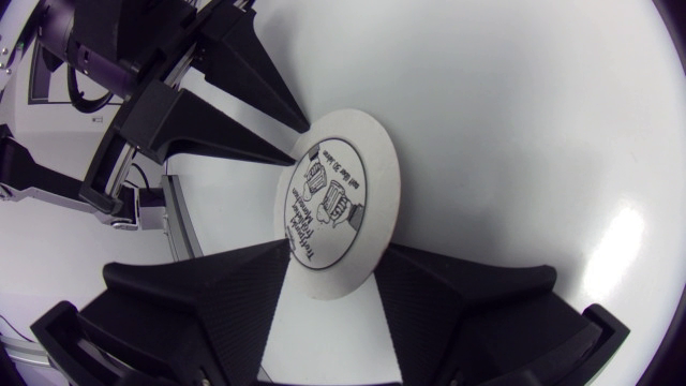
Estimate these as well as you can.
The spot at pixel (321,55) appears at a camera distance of 0.147 m.
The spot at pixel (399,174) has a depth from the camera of 0.117 m.
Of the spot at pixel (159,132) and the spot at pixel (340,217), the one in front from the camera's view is the spot at pixel (159,132).
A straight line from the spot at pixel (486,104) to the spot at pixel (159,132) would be 0.137 m long.
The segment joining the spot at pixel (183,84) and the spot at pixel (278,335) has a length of 0.570 m.
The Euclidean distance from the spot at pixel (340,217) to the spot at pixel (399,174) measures 0.044 m.
